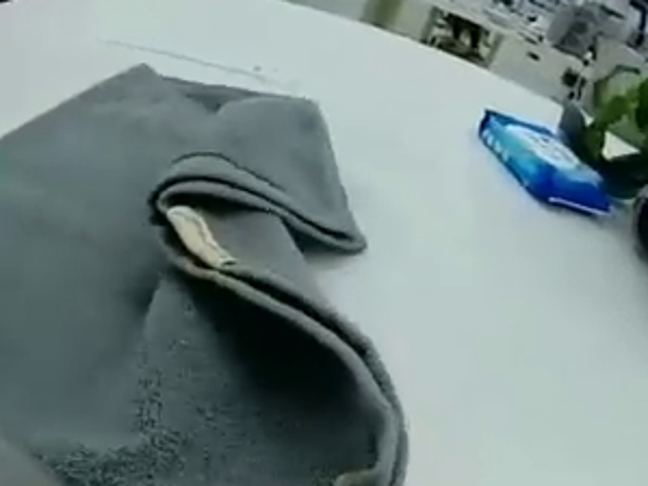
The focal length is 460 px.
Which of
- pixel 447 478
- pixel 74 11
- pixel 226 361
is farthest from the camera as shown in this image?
pixel 74 11

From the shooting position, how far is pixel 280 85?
0.498 metres

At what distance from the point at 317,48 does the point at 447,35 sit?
4594 millimetres

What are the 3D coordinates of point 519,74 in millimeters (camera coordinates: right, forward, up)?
(1091, 2345, 994)

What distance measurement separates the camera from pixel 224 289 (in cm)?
16.3

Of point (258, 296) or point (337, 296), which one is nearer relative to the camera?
point (258, 296)

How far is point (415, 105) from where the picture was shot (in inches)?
22.28

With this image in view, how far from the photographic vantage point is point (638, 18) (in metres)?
4.434

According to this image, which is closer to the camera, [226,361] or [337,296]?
[226,361]

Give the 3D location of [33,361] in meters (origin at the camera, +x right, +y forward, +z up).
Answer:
(-0.129, 0.168, -0.047)

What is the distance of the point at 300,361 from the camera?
0.462ft

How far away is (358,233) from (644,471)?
0.235m

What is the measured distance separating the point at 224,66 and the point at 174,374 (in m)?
0.451

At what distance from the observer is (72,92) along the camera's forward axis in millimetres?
385

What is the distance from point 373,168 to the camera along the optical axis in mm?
387

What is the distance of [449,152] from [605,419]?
1.037 feet

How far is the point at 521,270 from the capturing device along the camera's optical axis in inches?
12.63

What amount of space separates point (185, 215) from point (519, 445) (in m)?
0.192

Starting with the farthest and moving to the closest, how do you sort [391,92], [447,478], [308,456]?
[391,92] > [447,478] > [308,456]

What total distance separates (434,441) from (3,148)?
34.5 centimetres

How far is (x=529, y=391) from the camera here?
0.226 metres

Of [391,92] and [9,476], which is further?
[391,92]

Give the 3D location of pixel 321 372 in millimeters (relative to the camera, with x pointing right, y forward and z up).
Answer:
(-1, 136, -39)
